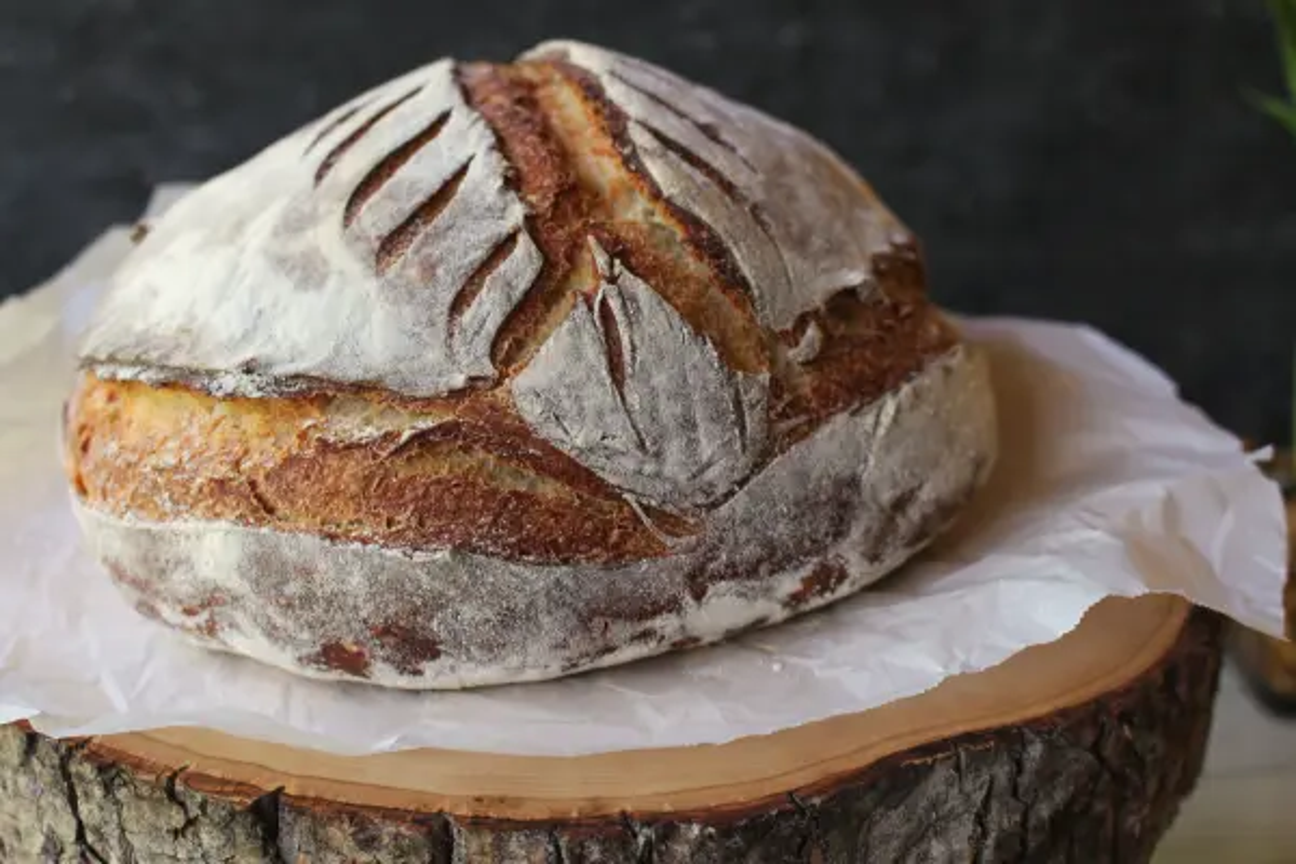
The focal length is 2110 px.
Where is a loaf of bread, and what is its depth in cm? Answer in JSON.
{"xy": [519, 385], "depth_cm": 53.2}
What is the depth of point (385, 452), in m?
0.532
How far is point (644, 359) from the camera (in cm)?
53.7
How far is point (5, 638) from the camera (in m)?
0.569
